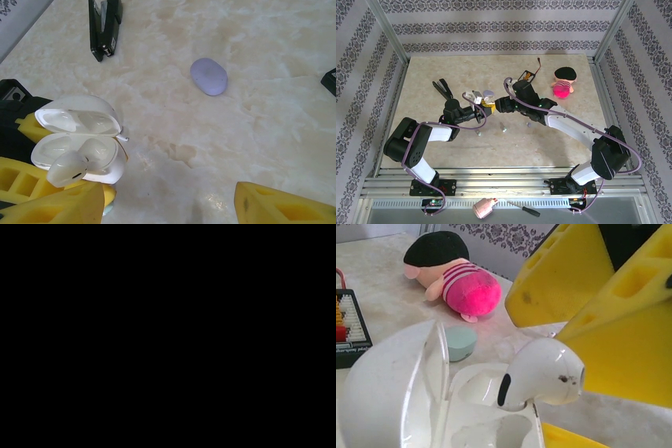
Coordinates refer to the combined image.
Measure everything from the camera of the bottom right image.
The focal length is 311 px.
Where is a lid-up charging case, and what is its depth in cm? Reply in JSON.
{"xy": [394, 409], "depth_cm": 5.1}
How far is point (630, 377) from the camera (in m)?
0.076
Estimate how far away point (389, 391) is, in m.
0.053
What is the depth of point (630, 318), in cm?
6.8
